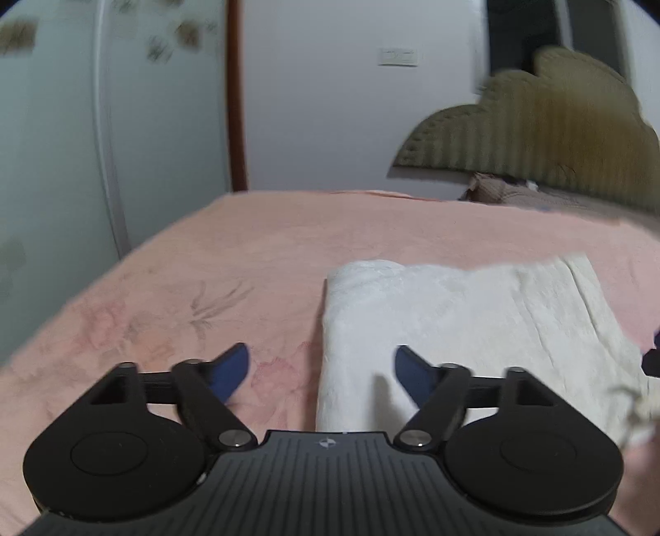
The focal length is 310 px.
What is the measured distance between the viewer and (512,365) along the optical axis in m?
0.187

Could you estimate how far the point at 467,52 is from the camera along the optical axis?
3.589ft

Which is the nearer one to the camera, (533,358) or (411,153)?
(533,358)

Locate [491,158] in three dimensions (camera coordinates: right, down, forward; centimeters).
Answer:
(79.0, -55.9, 125.5)

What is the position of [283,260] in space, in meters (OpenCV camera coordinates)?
(-0.055, -0.018, 0.383)

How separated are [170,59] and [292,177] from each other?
2.848ft

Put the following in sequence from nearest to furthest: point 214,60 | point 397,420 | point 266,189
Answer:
1. point 397,420
2. point 214,60
3. point 266,189

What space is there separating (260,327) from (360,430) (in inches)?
5.89

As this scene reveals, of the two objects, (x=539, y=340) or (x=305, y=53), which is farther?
(x=305, y=53)

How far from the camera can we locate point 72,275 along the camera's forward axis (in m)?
0.583

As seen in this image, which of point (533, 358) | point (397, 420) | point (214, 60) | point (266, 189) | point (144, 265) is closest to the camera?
point (397, 420)

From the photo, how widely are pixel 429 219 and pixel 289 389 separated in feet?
1.455

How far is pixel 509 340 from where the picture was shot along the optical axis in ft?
0.680

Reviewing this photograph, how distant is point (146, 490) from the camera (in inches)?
1.53

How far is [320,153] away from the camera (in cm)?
145.9

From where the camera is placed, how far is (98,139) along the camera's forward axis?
610mm

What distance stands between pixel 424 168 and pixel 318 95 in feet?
2.071

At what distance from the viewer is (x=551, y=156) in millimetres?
1151

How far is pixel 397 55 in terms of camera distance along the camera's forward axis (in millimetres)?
1171

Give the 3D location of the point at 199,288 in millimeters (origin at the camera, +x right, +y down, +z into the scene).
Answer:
(-139, 16, 316)

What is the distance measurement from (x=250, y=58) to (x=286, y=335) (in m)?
1.577

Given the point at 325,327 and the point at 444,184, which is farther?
the point at 444,184

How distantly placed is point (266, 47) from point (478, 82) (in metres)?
1.072
